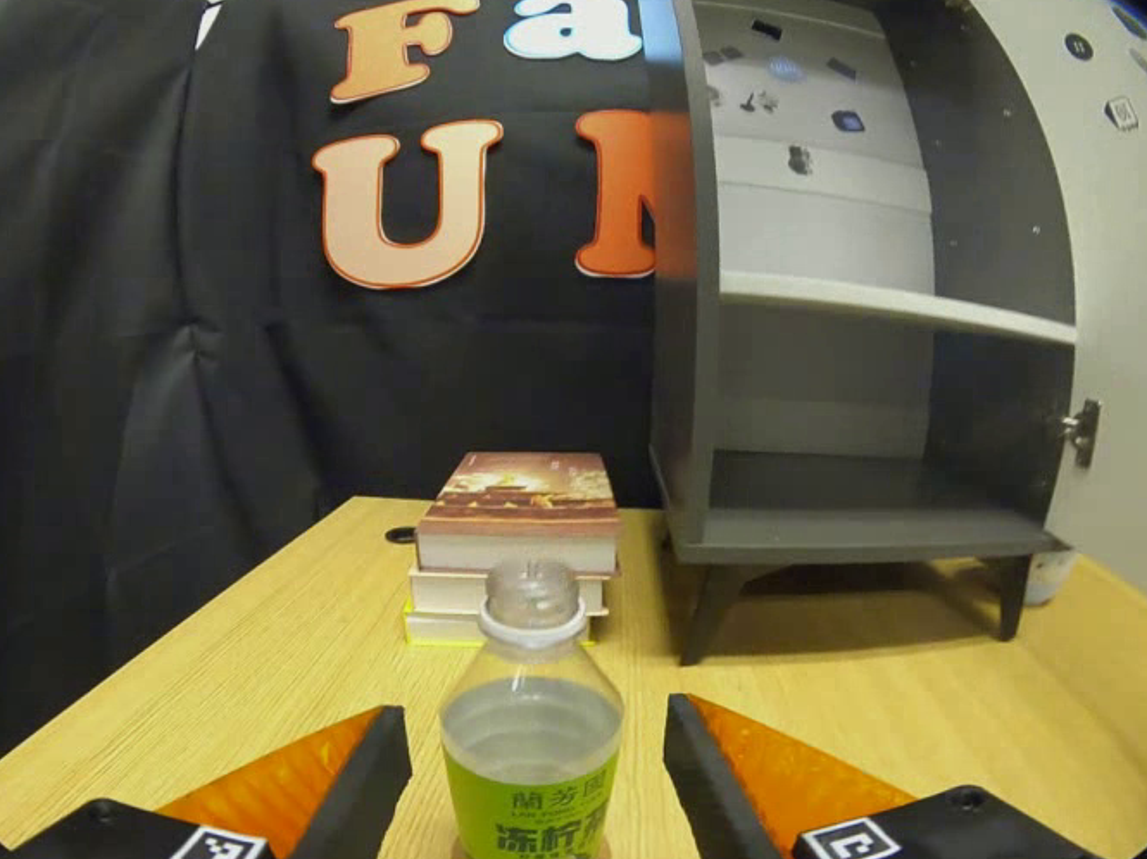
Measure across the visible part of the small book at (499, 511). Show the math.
Real size ≈ 16.9 cm
Opposite edges: (426, 508), (619, 516)
Size in pixels = sqrt((619 - 426)^2 + (516 - 508)^2) = 193 px
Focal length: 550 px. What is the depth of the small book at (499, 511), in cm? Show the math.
Distance = focal length * real size / size in pixels = 550 * 16.9 / 193 = 48.2 cm
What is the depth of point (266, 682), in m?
0.377
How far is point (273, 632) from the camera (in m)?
0.453
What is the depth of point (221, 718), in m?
0.321
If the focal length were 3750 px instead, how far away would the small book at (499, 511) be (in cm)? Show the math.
Distance = focal length * real size / size in pixels = 3750 * 16.9 / 193 = 328.4 cm
